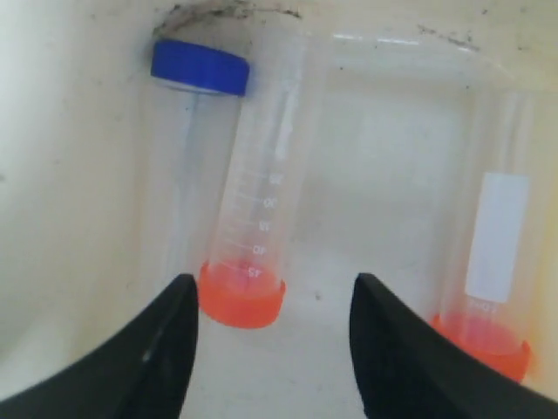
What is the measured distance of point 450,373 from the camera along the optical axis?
72 millimetres

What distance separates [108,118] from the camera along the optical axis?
0.141m

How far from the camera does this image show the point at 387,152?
0.541 feet

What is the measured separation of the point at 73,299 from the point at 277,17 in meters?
0.120

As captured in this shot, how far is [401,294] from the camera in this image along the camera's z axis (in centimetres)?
17.6

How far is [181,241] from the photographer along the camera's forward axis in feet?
0.586

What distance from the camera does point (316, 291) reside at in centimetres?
18.0

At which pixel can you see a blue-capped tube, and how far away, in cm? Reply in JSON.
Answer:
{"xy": [200, 68], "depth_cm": 14.0}

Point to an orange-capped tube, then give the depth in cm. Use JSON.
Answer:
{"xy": [242, 301], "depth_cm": 15.8}

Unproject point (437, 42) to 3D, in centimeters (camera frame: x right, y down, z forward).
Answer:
(5.6, -5.3, 15.3)

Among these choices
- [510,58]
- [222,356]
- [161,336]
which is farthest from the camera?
[222,356]

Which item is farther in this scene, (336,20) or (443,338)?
(336,20)

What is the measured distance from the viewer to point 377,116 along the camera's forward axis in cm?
16.3

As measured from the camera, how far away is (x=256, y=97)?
0.165 meters

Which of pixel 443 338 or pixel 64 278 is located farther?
pixel 64 278

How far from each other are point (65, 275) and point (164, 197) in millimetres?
48

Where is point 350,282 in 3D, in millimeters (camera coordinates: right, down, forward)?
(30, 37, 178)

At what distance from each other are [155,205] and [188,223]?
15 mm

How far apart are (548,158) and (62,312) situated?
171 mm
